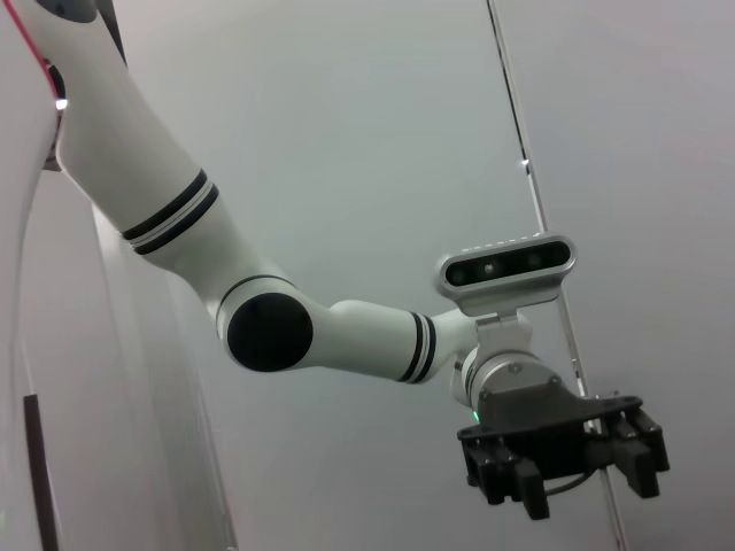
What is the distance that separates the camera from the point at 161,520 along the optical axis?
743mm

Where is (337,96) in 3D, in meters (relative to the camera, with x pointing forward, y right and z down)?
(0.703, -0.038, -0.182)

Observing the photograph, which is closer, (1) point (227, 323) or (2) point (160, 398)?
(1) point (227, 323)

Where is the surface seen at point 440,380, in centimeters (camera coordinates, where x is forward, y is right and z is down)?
(69.0, 6.5, 10.3)

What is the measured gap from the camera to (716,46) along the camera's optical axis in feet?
2.23

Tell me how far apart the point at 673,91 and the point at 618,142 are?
7.2 cm

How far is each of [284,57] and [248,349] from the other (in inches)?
14.73

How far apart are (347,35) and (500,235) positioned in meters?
0.25

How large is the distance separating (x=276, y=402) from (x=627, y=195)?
40.5 centimetres

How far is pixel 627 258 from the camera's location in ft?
2.23

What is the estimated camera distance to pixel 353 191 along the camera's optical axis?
2.314 ft

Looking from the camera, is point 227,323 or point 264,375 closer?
point 227,323

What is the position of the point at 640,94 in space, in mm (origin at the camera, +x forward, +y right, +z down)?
(684, 259, -178)

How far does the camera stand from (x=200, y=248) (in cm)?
44.8

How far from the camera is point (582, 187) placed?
0.68m

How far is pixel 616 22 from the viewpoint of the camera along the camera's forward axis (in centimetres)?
68.3

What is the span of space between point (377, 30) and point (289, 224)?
212 mm

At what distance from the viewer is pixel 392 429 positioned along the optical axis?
0.70 m

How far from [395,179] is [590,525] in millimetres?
384

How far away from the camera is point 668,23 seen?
68.1cm
